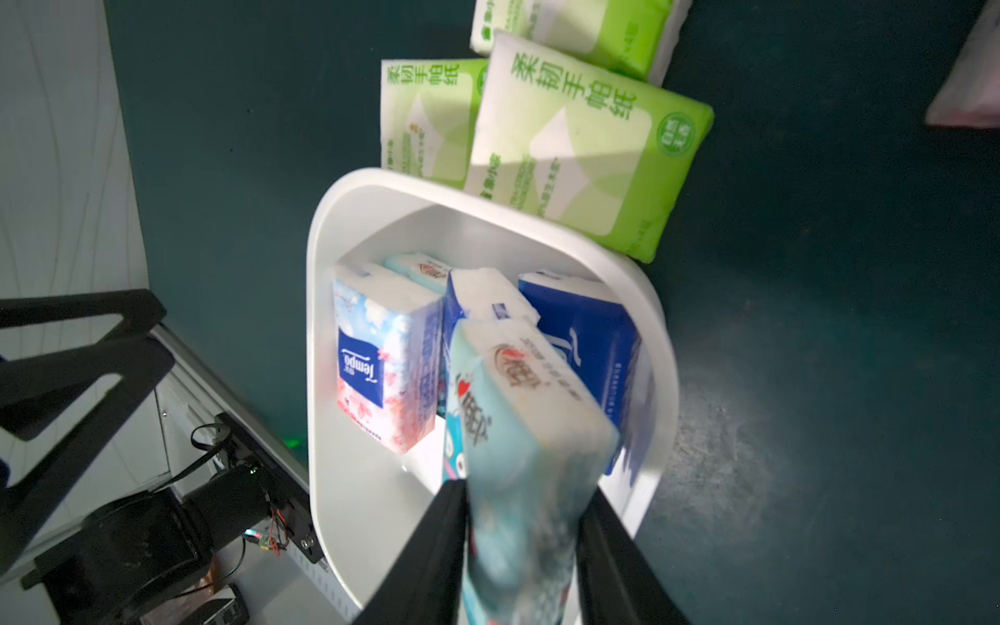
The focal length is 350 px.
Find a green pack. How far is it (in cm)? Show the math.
Pixel: (584, 147)
Opposite edges: (480, 106), (681, 186)
Apparent span = sqrt((681 - 480)^2 + (186 - 106)^2) = 216 px
Actual span: about 7.2 cm
Distance = focal length * actual span / apparent span = 350 * 7.2 / 216 = 11.7 cm
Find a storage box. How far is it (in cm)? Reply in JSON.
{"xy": [319, 303], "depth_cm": 16.7}
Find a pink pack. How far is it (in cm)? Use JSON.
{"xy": [384, 358], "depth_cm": 15.6}
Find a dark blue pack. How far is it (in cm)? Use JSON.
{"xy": [584, 334], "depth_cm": 13.7}
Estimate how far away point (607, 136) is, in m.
0.11
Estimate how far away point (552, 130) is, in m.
0.12
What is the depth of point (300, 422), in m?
0.34
